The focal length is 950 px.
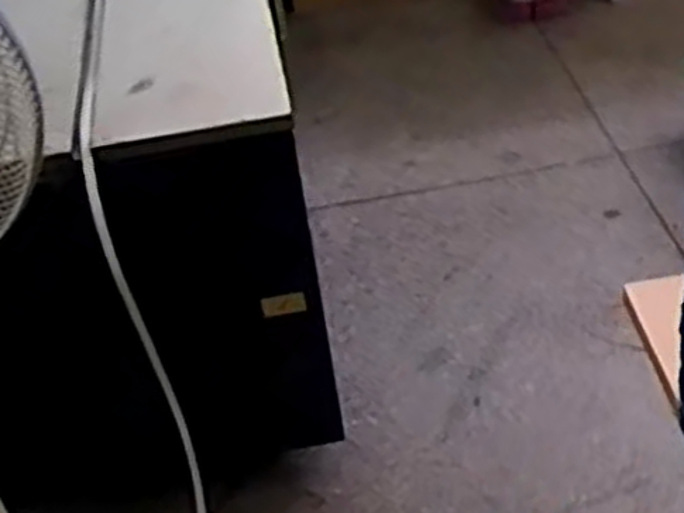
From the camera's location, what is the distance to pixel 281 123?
112.0cm

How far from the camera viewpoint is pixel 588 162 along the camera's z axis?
6.518 ft

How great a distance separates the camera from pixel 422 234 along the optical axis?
192.2cm

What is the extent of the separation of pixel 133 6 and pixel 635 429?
40.16 inches

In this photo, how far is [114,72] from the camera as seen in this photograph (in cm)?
125.3

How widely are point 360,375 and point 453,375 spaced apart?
159 millimetres

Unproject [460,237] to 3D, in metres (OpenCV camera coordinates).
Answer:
(0.238, -0.038, 1.897)

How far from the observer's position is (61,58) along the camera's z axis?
1218 millimetres

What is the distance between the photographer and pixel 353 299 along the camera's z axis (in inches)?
70.65

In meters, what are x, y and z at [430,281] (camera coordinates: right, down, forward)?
(0.169, 0.047, 1.799)

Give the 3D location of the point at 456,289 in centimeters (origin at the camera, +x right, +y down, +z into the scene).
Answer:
(21.3, 6.2, 176.5)

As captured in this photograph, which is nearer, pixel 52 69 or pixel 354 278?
pixel 52 69

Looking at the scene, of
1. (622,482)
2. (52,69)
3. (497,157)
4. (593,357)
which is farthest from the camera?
(497,157)

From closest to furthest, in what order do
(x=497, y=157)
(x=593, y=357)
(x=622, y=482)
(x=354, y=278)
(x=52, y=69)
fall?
(x=52, y=69) → (x=622, y=482) → (x=593, y=357) → (x=354, y=278) → (x=497, y=157)

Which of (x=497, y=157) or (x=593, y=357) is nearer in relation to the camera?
(x=593, y=357)

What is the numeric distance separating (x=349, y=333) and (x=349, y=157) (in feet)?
1.762

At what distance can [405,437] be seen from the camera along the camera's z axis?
1569 mm

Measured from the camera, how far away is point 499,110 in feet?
6.724

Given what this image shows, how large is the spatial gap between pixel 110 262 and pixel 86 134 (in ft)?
0.580

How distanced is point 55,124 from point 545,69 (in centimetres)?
128.6

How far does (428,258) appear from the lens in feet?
6.092

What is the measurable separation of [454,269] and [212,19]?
0.742 meters

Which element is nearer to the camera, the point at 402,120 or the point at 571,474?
the point at 571,474
